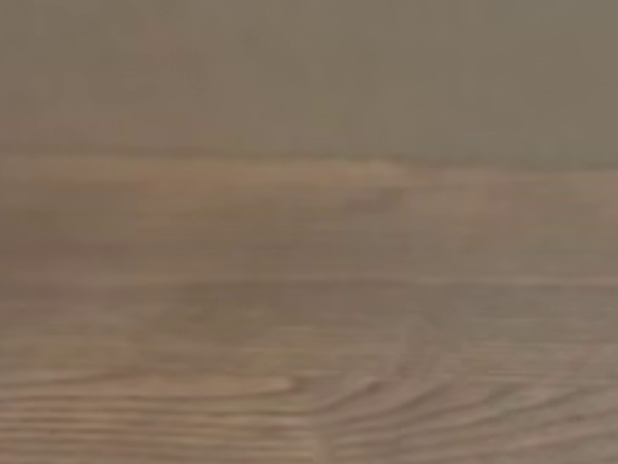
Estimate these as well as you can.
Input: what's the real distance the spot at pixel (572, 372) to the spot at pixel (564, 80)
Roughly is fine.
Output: They're about 25 cm apart.
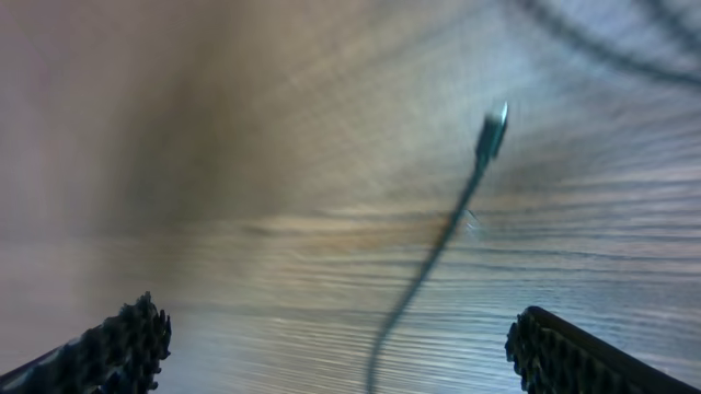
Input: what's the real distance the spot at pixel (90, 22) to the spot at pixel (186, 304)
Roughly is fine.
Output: They're about 28 cm apart.
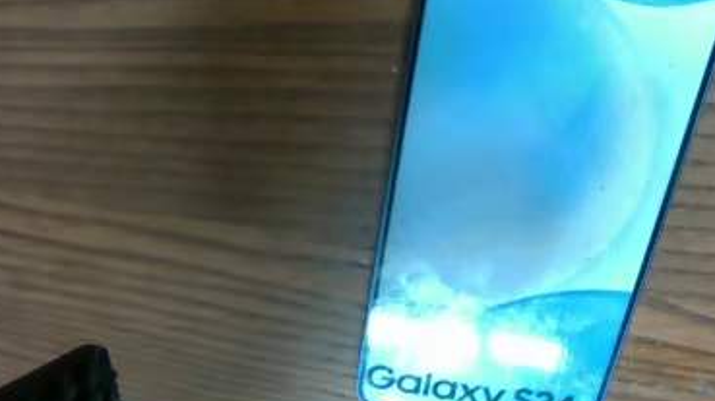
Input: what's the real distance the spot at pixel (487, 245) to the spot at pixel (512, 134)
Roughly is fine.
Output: They're about 3 cm apart.
